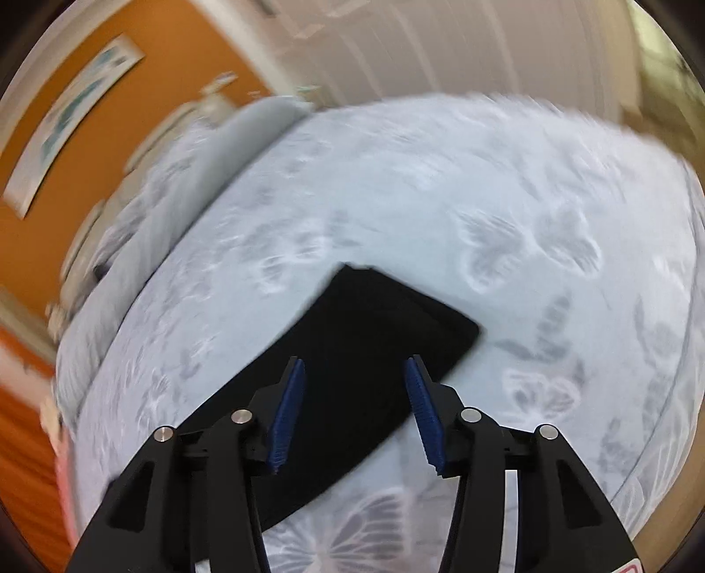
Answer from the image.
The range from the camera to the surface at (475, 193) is 24.4 cm.
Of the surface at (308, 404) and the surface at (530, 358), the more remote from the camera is the surface at (308, 404).
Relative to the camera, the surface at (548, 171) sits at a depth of 21.0 cm.
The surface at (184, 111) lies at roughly 120.8 cm from the camera.
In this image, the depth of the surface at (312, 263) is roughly 30.6 cm.
